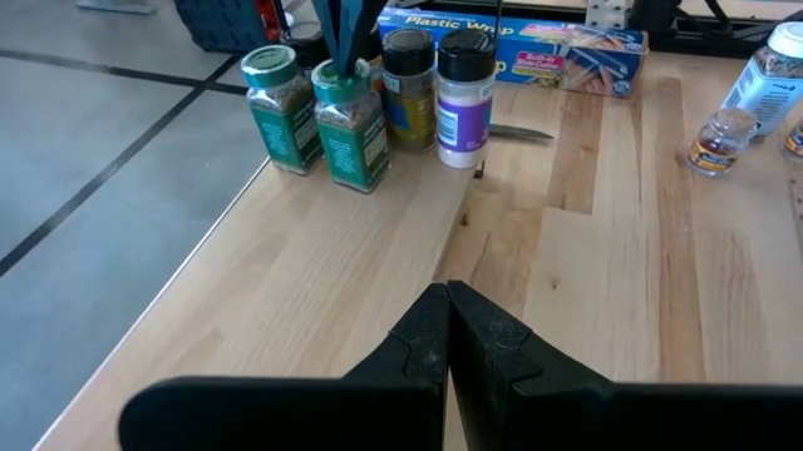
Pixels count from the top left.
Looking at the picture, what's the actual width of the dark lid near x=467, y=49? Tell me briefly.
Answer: About 4.1 centimetres across.
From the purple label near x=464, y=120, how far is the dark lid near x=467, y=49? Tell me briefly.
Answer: About 5.6 centimetres apart.
